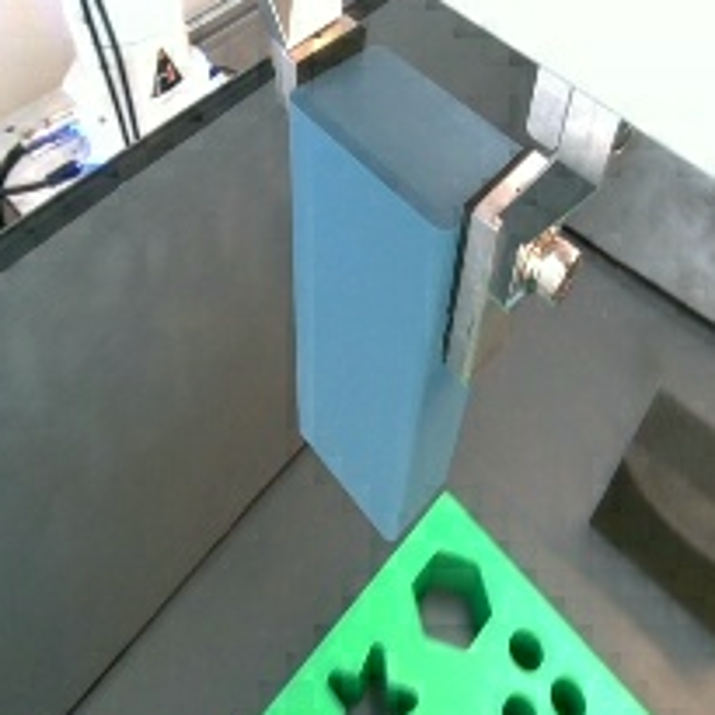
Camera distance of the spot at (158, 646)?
It's about 39.5 cm away.

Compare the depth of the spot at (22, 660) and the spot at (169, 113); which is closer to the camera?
It's the spot at (22, 660).

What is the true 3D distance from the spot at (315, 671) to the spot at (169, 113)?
43.7 cm

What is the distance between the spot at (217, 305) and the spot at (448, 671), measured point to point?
approx 26.2 cm

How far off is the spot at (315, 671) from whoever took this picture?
Maybe 33.9 cm.

